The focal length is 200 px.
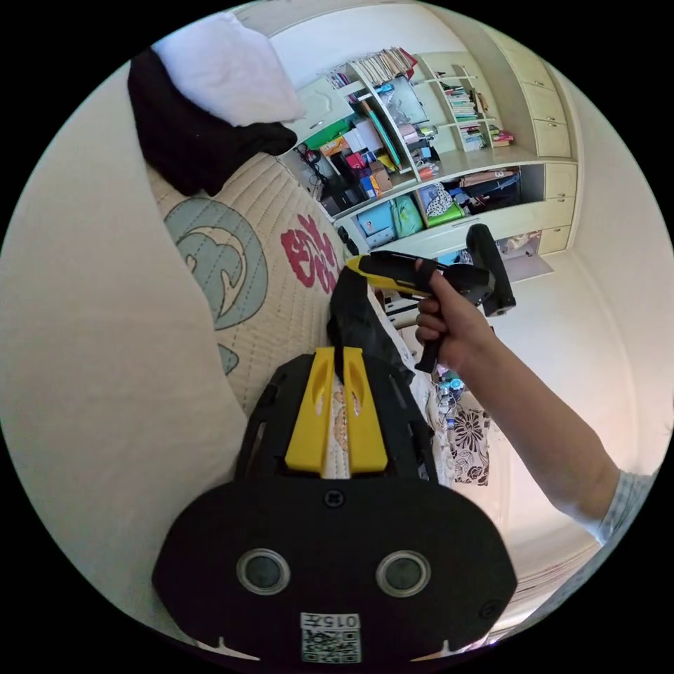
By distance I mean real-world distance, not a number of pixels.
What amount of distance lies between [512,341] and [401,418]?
7.607ft

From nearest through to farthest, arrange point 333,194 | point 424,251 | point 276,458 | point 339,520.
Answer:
point 339,520
point 276,458
point 333,194
point 424,251

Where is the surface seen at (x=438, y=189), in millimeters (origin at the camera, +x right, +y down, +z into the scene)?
(824, -1303, 1219)

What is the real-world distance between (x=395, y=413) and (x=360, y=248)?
2119 mm

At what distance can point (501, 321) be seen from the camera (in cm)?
170.5

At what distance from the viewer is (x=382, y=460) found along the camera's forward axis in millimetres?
61

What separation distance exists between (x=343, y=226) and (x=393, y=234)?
51.7cm

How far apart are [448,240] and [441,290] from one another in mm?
2026

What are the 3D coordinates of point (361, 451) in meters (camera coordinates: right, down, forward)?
(0.007, 0.039, 0.064)

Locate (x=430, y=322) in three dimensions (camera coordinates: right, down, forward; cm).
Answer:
(9.9, -2.4, 20.3)

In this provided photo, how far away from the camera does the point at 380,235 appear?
1.801m

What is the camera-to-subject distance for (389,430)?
7.1cm

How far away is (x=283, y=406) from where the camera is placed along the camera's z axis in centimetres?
8.0

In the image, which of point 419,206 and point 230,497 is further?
point 419,206

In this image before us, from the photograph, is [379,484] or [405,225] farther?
[405,225]

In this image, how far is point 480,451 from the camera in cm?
115.7

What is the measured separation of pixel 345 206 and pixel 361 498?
1.823m

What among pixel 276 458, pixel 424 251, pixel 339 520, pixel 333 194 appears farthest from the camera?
pixel 424 251

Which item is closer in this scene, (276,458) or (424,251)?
(276,458)

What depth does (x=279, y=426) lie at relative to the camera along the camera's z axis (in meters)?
0.072

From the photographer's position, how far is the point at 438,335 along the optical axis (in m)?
0.203

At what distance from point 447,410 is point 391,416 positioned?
1485mm

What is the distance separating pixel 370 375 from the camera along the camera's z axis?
97 millimetres
